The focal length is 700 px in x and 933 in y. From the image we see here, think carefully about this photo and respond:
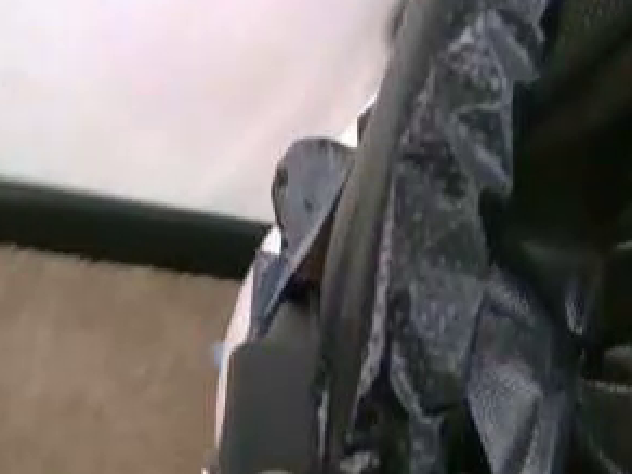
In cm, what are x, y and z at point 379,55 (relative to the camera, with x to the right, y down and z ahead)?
(4.1, -9.0, 48.2)

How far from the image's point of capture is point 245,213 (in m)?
0.556

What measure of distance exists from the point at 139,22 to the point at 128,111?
5.8 centimetres

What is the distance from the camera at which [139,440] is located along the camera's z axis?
0.497m

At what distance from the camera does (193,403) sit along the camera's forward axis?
52.7 cm

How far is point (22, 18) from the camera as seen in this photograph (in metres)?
0.415

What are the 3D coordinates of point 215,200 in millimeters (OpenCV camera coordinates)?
(-79, -21, 544)

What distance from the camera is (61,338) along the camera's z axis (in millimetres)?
515

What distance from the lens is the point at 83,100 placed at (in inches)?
18.24

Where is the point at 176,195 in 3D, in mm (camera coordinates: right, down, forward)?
(-108, -23, 536)

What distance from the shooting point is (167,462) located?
498mm

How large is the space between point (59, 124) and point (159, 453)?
0.188 meters

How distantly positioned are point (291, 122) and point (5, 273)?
0.235 meters

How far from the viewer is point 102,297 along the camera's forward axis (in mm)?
543

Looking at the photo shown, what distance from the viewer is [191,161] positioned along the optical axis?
51.3 centimetres
